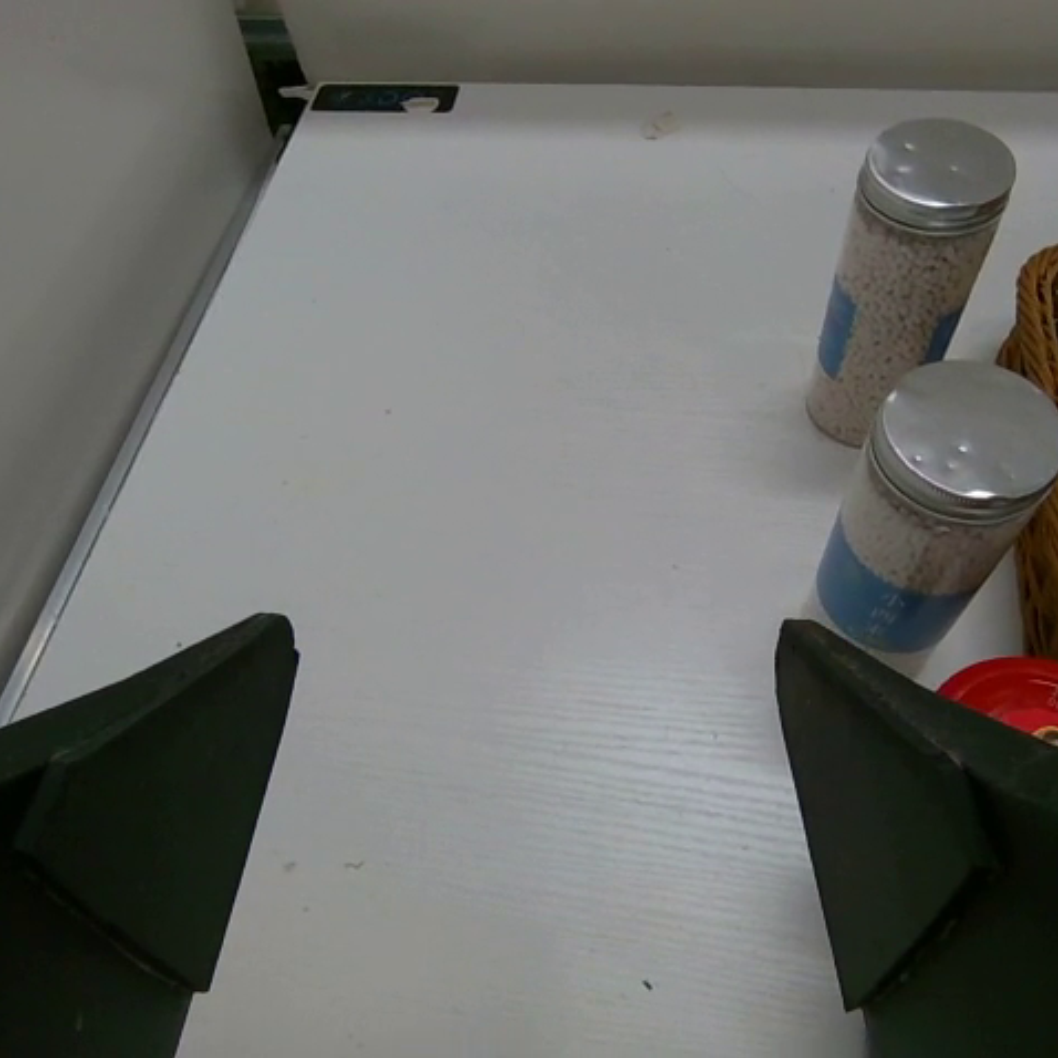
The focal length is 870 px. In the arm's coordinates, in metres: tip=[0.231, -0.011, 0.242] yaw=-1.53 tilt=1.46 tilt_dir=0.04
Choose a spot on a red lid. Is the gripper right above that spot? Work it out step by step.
Red lid: pixel (1048, 698)
Going straight down, the gripper lands at: (574, 900)
Offset right in the picture ≈ 0.136 m
Offset up in the picture ≈ 0.026 m
Picture right, in the arm's axes = (cos(yaw), sin(yaw)) = (cos(-1.53), sin(-1.53)) = (0.041, -0.999)
Picture up, in the arm's axes = (-sin(yaw), cos(yaw)) = (0.999, 0.041)
Move = offset right × picture right + offset up × picture up = 0.136 × (0.041, -0.999) + 0.026 × (0.999, 0.041) = (0.032, -0.135) m
Goal = tip + move = (0.231, -0.011) + (0.032, -0.135) = (0.263, -0.146) m
Length of the move = √(0.032² + (-0.135)²) = 0.139 m
Lined up (within 0.02 m)? 0.139 ≥ 0.02, so no
